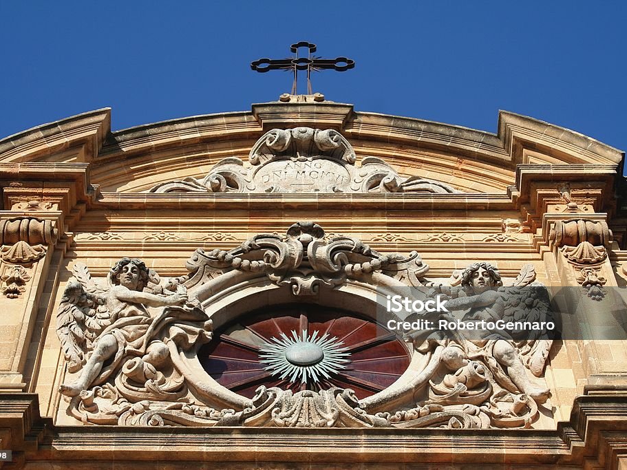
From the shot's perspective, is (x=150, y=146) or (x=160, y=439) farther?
(x=150, y=146)

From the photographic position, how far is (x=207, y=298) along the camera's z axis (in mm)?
15066

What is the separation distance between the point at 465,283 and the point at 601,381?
2012 millimetres

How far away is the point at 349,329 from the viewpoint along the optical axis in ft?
50.2

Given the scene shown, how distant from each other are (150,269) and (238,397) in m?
2.24

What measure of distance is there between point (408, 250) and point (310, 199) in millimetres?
1312

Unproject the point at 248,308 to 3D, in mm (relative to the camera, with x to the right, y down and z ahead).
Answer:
(-677, 763, 15372)

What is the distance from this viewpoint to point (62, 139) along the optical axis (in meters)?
17.0

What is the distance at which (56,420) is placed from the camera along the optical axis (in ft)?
44.2

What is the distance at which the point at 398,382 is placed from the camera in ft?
45.7

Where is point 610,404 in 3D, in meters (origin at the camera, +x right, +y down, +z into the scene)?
(2.59, 1.48, 12.99)

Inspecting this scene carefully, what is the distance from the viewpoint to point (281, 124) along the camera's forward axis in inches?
707

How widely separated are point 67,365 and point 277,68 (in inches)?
265

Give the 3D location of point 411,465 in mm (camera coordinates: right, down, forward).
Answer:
(849, 2003, 12894)

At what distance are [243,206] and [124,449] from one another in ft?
14.3

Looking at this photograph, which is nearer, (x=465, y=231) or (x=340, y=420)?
(x=340, y=420)

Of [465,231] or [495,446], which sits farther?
[465,231]

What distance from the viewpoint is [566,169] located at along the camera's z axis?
16.4 metres

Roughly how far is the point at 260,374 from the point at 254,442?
68.7 inches

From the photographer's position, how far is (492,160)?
17.7 m

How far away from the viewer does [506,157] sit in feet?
57.7
